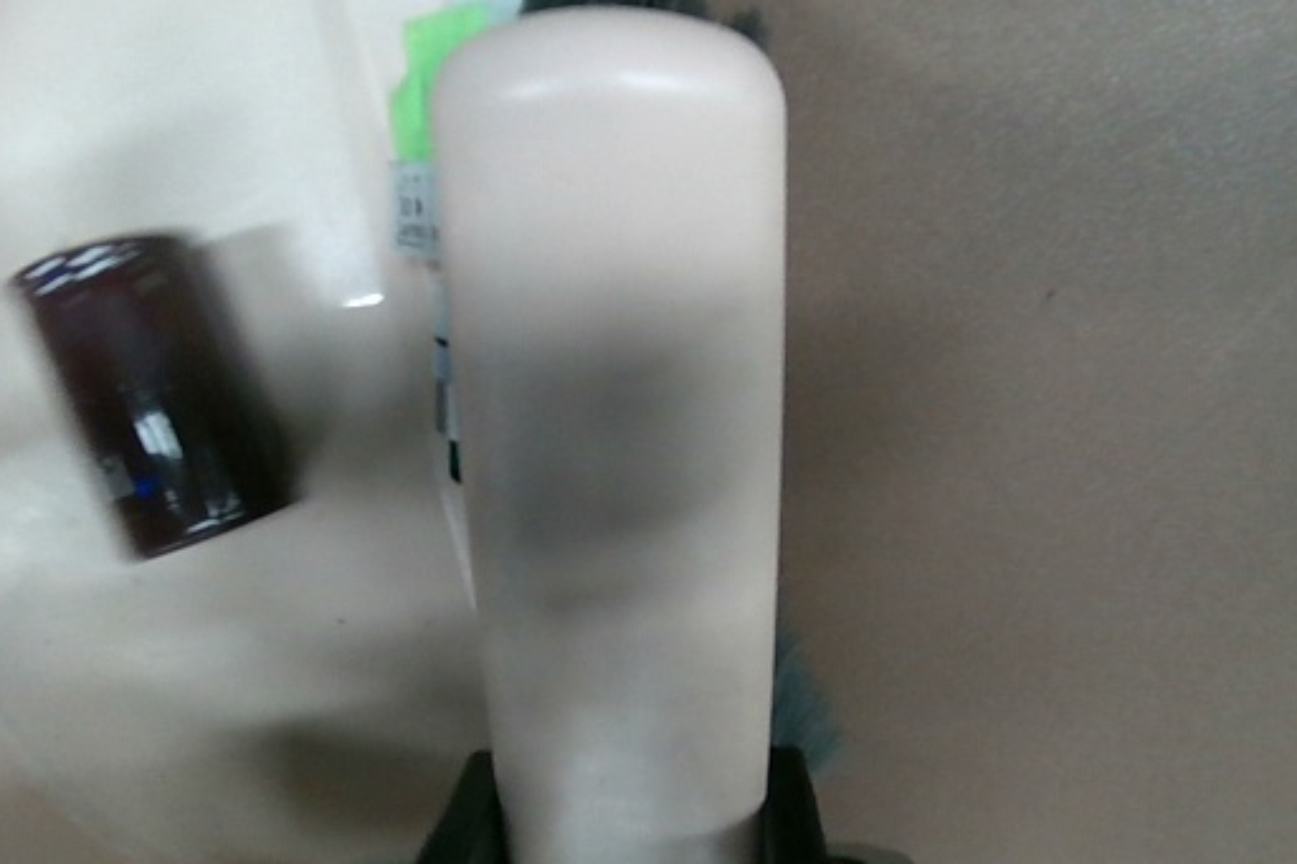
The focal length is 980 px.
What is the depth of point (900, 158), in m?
0.157
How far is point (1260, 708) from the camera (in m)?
0.168
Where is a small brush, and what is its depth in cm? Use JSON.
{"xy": [619, 439], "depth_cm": 11.7}
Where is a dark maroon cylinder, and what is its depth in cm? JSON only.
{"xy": [153, 401], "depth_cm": 17.1}
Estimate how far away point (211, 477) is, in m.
0.176
